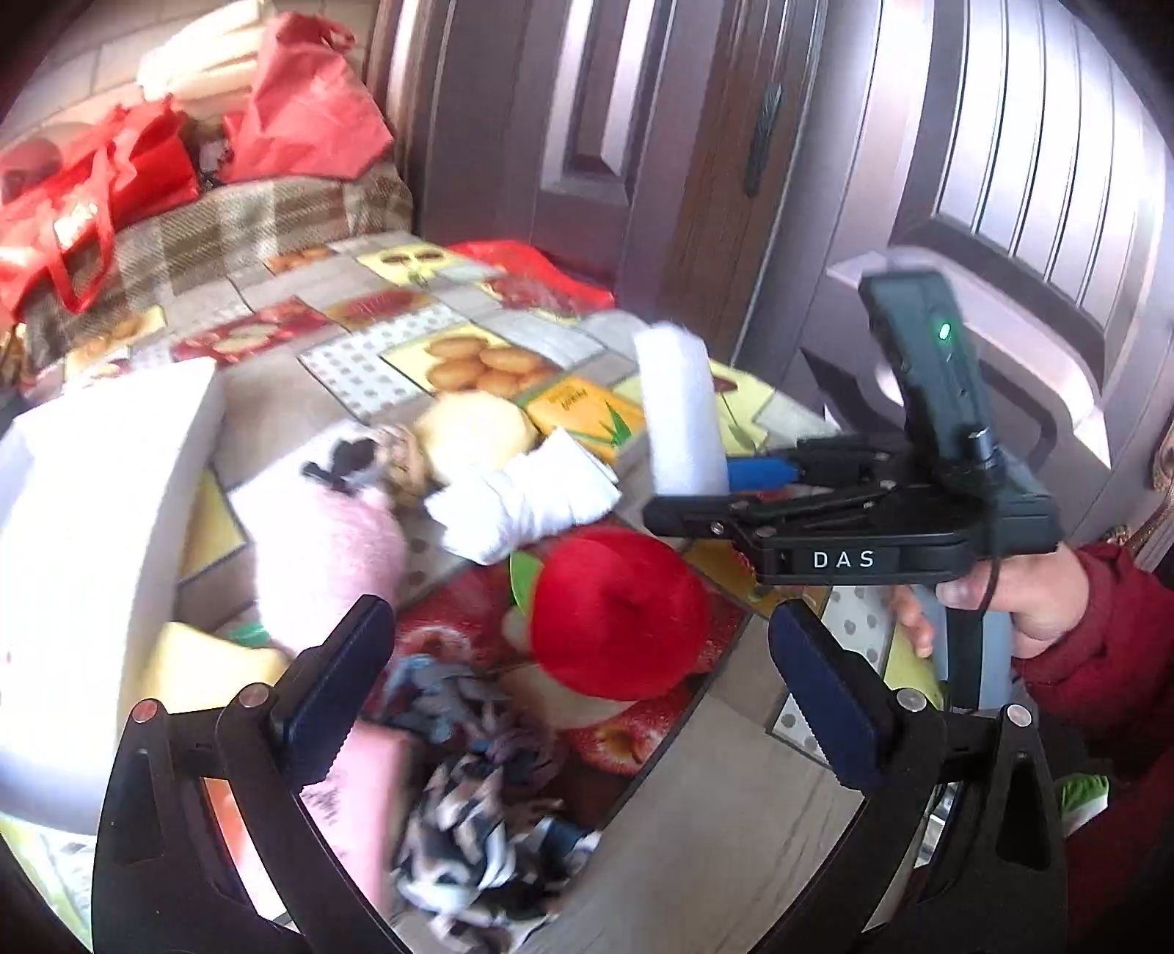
Q1. Camera-to-red plush range?
A1. 6.0 inches.

Q2. How far does the white cloth at (552, 488) extend at its longest?
A2. 3.3 inches.

Q3. how far the red plush at (621, 610) from the white cloth at (552, 488)
A3. 3.1 inches.

